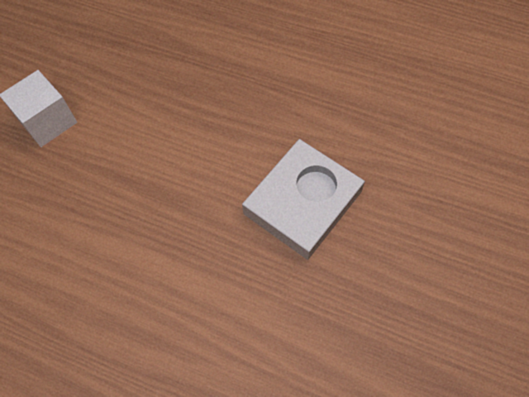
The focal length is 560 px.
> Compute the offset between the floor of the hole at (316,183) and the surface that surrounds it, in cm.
0.9
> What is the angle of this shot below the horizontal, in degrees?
64
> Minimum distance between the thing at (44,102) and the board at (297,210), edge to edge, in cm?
14.6
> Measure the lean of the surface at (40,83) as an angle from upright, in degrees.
90
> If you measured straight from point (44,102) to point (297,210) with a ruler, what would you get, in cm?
18.9
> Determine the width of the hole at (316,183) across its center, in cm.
2.7
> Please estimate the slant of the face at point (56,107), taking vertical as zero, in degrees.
0
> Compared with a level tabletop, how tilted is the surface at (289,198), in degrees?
0
